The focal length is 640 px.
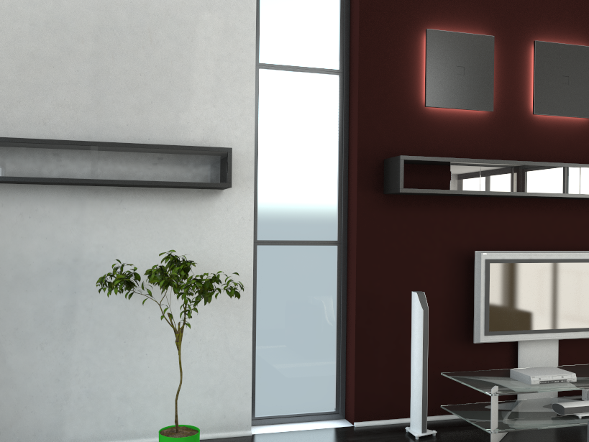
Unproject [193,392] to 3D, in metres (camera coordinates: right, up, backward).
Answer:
(-0.80, -1.36, -5.01)

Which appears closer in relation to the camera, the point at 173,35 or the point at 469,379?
the point at 173,35

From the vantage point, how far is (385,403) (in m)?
5.51

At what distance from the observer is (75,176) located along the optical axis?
4.47m

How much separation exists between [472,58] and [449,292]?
2.09 m

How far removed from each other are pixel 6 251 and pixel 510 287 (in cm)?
415

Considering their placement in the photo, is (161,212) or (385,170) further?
(385,170)

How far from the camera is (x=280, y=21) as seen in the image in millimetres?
5467

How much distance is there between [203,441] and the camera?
4.95 metres

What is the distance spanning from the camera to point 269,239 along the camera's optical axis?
17.8 feet

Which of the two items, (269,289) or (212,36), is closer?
(212,36)

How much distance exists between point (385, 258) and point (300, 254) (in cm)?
74

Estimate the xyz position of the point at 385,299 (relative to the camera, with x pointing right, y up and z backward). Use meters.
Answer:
(0.79, -0.68, -5.52)

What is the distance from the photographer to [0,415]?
4.58 meters

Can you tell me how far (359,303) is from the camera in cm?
544

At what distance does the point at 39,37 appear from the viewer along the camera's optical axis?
184 inches

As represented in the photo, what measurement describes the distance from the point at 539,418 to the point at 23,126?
467 centimetres

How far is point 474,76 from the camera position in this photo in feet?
18.8

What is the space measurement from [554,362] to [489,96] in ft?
8.27

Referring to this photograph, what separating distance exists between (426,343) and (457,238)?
1061 mm

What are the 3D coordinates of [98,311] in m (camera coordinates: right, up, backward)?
(-1.48, -0.69, -4.79)
